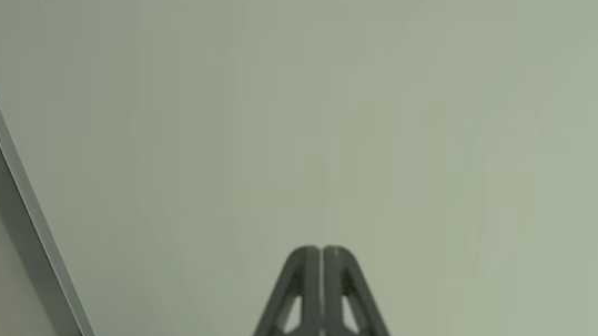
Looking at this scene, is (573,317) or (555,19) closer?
(555,19)

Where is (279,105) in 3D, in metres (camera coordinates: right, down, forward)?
(-0.020, -0.070, 0.621)

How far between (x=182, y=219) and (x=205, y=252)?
0.059 meters

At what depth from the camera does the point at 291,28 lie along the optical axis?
1.896ft

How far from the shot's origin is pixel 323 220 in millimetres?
688

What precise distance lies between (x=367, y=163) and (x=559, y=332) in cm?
37.5

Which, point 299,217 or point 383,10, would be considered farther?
point 299,217

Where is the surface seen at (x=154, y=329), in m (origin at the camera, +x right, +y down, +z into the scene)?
(-0.222, 0.250, 0.816)

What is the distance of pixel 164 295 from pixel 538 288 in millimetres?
522

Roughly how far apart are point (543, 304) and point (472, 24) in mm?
392

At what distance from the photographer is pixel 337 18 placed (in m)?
0.568

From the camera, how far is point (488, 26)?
548mm

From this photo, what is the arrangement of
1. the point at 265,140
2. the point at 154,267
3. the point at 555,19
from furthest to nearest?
the point at 154,267, the point at 265,140, the point at 555,19

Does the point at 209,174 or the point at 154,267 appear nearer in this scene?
the point at 209,174

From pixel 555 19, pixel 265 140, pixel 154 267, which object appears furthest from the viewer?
pixel 154 267

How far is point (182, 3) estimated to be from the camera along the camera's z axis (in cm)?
57.8

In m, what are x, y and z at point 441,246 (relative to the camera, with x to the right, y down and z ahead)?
(0.185, 0.100, 0.685)

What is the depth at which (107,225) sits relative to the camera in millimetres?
727

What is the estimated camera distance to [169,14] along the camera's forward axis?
0.585 meters

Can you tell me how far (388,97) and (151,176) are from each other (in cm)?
30.8

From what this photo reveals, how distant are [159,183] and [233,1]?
0.809ft

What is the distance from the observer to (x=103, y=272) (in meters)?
0.769

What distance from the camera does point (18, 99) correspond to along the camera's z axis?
2.135 ft
